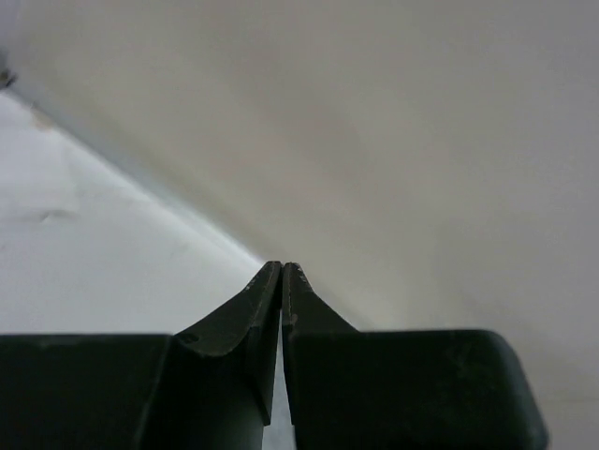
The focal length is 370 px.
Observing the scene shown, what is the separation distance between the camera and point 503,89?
34.9cm

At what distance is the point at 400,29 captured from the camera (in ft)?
1.096

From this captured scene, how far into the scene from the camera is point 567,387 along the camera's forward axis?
0.736 metres

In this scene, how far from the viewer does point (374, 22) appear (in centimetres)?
33.5

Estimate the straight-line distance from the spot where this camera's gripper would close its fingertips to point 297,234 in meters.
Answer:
0.445

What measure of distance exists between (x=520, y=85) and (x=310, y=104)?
210 mm

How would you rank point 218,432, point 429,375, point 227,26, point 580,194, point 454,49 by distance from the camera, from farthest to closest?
point 580,194 > point 227,26 > point 454,49 > point 218,432 > point 429,375

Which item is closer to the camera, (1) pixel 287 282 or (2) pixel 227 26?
(1) pixel 287 282

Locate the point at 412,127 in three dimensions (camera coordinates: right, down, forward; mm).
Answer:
(133, -113, 404)

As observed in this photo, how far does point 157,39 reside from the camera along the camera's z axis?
0.405m

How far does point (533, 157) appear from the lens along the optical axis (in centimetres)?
39.1

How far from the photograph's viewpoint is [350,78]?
1.250 feet

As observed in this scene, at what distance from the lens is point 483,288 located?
1.880ft

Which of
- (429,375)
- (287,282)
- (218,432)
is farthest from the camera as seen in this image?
(287,282)

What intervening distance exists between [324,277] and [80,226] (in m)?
0.397

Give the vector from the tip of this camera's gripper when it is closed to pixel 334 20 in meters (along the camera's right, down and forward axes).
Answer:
(0.045, -0.215, 0.193)

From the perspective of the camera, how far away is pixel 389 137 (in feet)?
1.375

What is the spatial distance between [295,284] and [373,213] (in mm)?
416

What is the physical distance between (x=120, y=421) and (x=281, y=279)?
0.114 meters

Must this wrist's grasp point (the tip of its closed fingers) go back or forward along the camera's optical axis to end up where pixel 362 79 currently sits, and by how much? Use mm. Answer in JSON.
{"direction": "forward", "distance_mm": 228}

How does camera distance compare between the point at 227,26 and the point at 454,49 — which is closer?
the point at 454,49

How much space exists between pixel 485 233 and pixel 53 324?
539mm

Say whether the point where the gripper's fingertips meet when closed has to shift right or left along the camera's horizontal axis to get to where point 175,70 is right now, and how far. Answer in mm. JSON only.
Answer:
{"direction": "left", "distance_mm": 133}

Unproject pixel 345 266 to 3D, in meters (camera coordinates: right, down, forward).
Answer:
(0.091, 0.062, 0.622)

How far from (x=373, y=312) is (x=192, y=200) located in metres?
0.402

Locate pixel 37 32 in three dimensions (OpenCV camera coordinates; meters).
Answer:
(-0.309, -0.240, 0.439)

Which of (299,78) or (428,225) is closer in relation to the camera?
(299,78)
